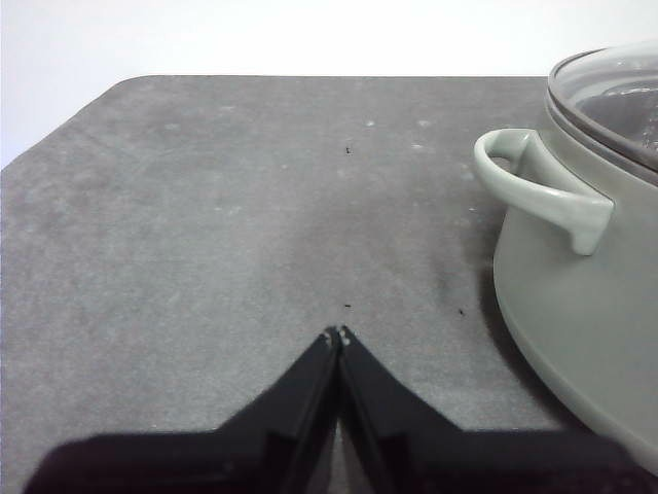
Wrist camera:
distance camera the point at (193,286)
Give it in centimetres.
32.5 cm
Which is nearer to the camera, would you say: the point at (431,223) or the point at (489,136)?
the point at (489,136)
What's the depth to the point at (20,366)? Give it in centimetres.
26.8 cm
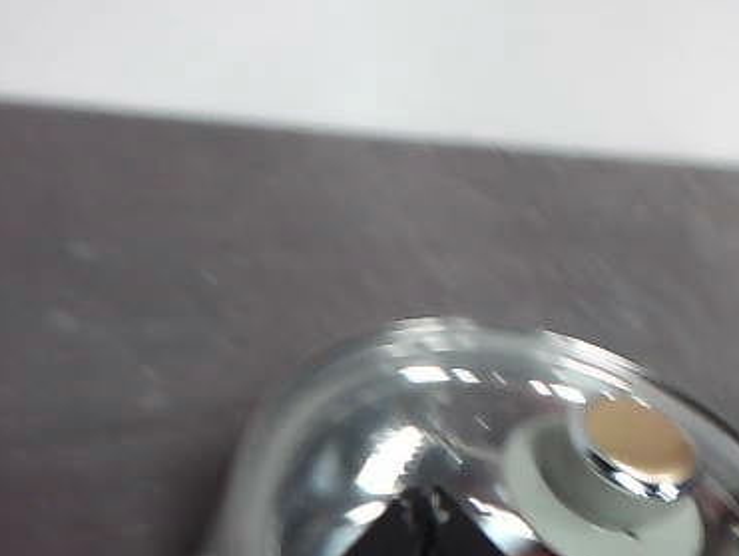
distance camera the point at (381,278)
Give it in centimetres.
66.9 cm
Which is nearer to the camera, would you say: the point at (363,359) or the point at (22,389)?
the point at (363,359)
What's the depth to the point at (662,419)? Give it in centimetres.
28.7 cm
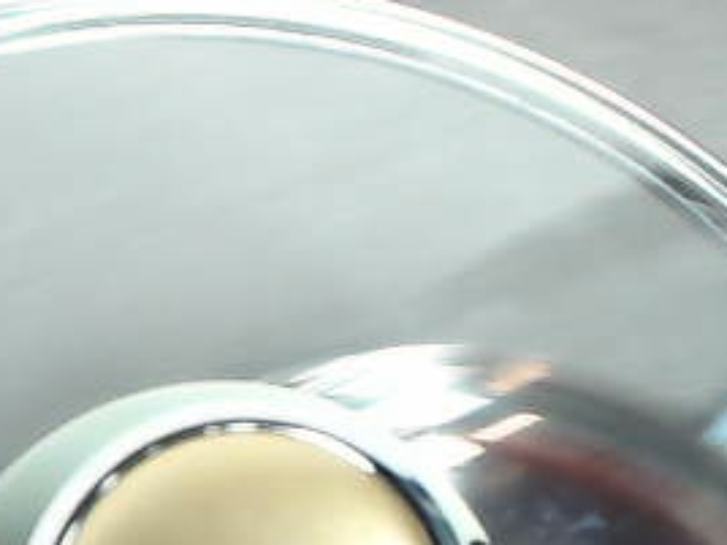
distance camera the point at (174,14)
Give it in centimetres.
29.5 cm
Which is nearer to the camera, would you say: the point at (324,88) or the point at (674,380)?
the point at (674,380)
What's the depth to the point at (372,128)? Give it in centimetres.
65.7 cm
